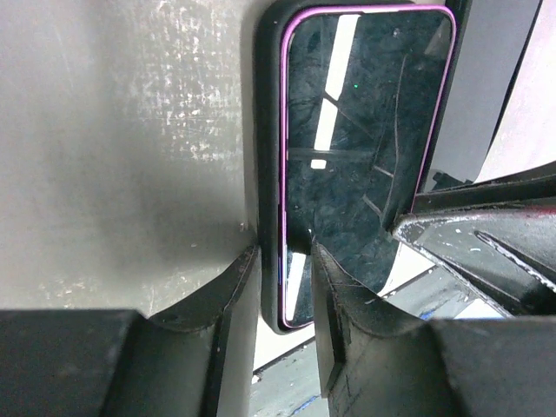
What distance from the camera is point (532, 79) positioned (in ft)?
0.853

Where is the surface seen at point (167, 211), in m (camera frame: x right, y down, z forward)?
(-0.039, 0.001, 0.115)

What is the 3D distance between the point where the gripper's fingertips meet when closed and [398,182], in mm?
67

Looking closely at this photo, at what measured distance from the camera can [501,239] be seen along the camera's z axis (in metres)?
0.144

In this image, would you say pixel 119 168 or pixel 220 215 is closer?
pixel 119 168

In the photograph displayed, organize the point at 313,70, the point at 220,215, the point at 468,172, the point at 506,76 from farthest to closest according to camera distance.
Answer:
the point at 468,172
the point at 506,76
the point at 220,215
the point at 313,70

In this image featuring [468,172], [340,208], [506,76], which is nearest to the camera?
[340,208]

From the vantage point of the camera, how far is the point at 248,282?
0.103 metres

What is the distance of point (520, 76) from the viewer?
0.801 feet

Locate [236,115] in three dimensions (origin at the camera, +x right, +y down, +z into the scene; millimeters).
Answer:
(-16, -32, 115)

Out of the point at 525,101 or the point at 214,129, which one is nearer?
the point at 214,129

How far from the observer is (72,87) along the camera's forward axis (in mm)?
84

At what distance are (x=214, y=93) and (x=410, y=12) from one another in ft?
0.243

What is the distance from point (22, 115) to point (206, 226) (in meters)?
0.065

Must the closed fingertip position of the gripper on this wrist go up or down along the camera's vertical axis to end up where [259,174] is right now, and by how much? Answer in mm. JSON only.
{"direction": "up", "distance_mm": 32}

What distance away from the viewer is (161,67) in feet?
0.309

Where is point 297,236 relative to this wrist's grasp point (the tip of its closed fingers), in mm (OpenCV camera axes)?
(6, -7, -1)

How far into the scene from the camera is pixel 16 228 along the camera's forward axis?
0.089 meters

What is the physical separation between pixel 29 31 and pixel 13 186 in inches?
1.46

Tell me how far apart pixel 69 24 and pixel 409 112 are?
120 millimetres

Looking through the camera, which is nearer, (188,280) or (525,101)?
(188,280)

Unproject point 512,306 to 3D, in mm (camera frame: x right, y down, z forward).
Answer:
(105, 44, 153)

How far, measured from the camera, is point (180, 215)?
0.119 m

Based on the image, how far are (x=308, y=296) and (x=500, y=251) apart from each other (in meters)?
0.090

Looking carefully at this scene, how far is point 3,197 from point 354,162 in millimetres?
119

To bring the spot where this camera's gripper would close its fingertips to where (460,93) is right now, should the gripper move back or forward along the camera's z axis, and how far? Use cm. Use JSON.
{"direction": "forward", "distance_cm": 3.0}

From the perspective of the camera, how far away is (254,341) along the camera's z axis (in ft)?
0.397
